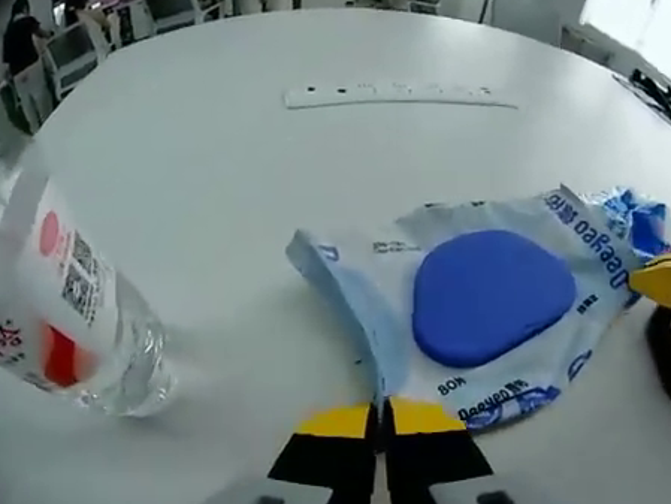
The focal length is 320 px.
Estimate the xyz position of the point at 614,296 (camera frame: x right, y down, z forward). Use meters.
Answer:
(0.184, 0.029, 0.147)

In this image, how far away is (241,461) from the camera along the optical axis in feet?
0.379

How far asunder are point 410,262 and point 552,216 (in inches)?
4.71

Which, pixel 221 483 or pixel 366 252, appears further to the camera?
pixel 366 252

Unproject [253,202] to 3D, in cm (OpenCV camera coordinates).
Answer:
(-5.6, -3.3, 20.7)

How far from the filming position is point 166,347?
146mm

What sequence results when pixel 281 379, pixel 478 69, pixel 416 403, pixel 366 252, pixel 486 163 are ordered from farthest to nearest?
pixel 478 69, pixel 486 163, pixel 366 252, pixel 281 379, pixel 416 403

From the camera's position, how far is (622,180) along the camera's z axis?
0.847ft

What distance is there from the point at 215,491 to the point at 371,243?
0.151 metres

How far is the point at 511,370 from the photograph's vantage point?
0.433 feet

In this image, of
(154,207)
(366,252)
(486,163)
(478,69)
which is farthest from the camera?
(478,69)

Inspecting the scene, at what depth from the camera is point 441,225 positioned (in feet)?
0.600

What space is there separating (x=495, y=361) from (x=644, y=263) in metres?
0.146

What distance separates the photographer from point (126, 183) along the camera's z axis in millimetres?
225

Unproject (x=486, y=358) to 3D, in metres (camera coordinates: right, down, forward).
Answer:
(0.073, 0.052, 0.135)

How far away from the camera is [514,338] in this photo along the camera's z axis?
13.8 centimetres

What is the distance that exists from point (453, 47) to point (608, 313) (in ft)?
1.774

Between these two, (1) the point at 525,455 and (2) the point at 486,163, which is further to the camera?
(2) the point at 486,163

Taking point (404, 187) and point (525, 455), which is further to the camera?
point (404, 187)

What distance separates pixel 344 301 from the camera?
0.138m

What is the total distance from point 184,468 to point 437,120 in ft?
1.100

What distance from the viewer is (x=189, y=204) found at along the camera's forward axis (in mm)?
207

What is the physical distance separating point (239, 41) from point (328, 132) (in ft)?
1.232
